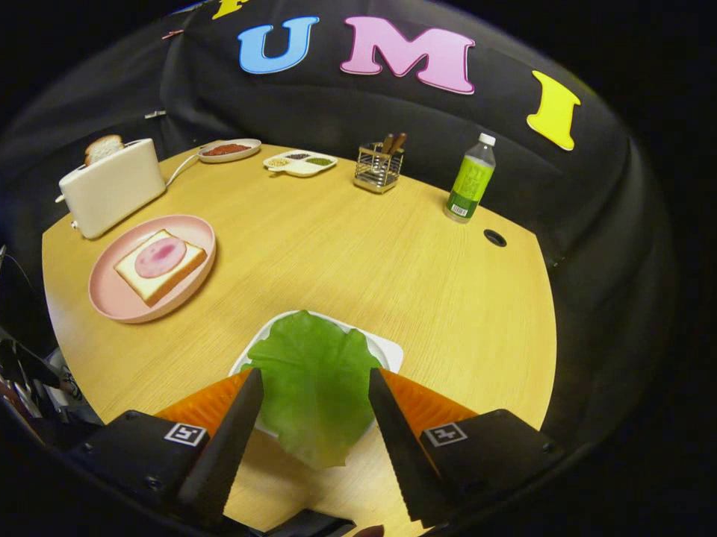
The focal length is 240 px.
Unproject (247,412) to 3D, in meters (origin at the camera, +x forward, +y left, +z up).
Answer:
(0.097, 0.055, -0.087)

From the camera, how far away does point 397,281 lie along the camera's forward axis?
1.043ft

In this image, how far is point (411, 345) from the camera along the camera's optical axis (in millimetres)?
250

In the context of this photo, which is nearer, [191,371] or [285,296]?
[191,371]

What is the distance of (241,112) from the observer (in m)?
0.634

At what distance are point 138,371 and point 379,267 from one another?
33.5 centimetres

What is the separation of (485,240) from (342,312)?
343 millimetres

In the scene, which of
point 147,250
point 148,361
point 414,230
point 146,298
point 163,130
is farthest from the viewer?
point 163,130

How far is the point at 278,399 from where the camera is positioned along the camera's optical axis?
0.148 metres

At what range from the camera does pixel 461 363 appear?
24.1 cm

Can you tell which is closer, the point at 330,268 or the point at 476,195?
the point at 330,268

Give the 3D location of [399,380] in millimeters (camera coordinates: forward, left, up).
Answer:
(128, -26, -74)

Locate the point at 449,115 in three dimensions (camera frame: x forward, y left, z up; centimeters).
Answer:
(47.2, -25.0, 44.5)

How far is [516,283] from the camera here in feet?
1.195

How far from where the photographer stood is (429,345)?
0.253m

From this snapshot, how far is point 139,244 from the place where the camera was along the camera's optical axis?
0.259 meters

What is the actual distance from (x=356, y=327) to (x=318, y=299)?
0.192ft

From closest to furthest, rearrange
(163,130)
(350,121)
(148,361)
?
1. (148,361)
2. (350,121)
3. (163,130)

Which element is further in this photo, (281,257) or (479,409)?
(281,257)

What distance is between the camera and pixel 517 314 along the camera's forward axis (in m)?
0.311

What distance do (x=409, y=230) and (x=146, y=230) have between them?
432 mm

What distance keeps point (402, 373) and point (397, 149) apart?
405mm

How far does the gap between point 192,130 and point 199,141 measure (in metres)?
0.080
